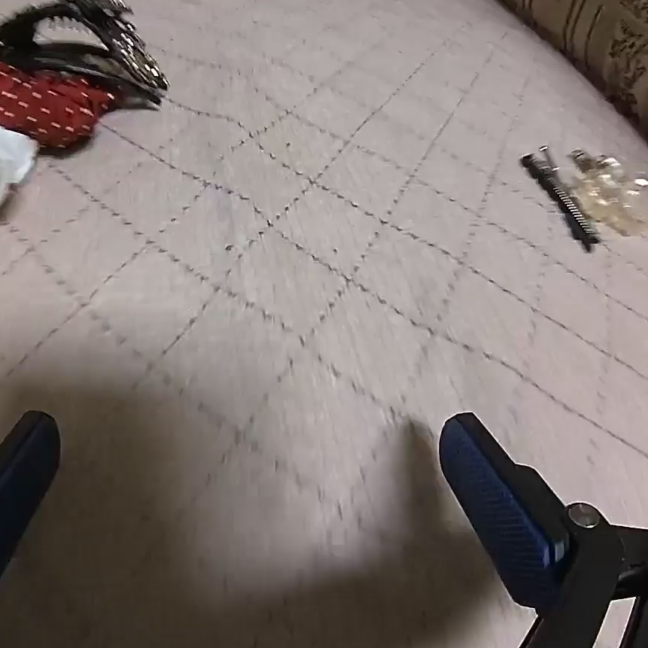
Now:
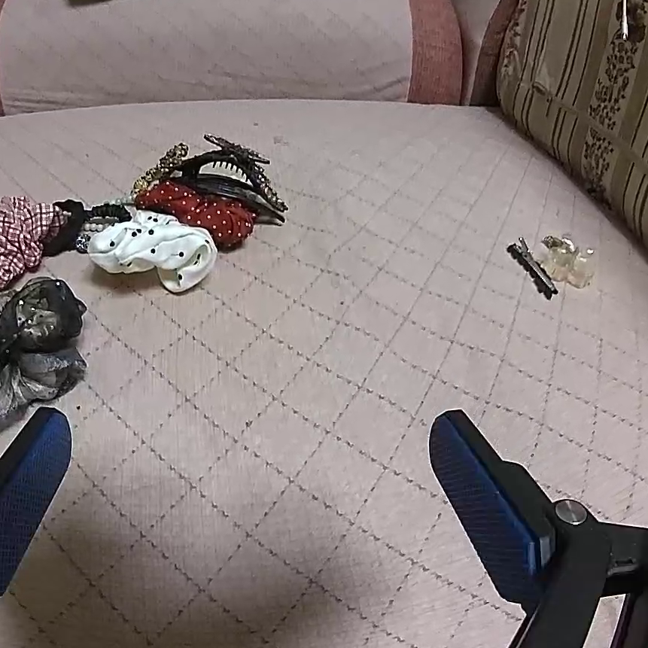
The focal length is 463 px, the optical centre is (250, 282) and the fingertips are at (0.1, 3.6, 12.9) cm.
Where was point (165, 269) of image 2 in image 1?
out of view
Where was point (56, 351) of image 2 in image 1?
out of view
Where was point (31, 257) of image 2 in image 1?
out of view
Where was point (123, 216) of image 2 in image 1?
out of view
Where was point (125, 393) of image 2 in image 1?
out of view
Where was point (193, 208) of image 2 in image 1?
[7, 94]
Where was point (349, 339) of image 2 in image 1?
[236, 321]
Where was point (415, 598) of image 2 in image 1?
out of view
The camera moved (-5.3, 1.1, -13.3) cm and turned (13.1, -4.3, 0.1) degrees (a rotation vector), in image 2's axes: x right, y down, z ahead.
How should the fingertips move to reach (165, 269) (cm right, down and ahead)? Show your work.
In image 1: out of view, so can't triangulate
Depth by eye ~ 29.4 cm
Right of the camera = (x - centre x) * depth / focal length = (165 - 250) * 29.4 / 463 = -5.4 cm
Down from the camera = (y - centre y) * depth / focal length = (269 - 282) * 29.4 / 463 = -0.8 cm
Offset = (right, down, depth) - fingertips = (-5.4, -0.8, 29.4) - (0.1, 3.6, 12.9) = (-5.5, -4.4, 16.5) cm
Would closing now pinch that exact spot? no
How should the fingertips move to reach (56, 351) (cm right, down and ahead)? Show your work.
In image 1: out of view, so can't triangulate
Depth by eye ~ 22.1 cm
Right of the camera ~ -9.9 cm
Down from the camera ~ 3.5 cm
Offset = (right, down, depth) - fingertips = (-9.9, 3.5, 22.1) - (0.1, 3.6, 12.9) = (-10.0, -0.1, 9.2) cm
Would closing now pinch that exact spot? no
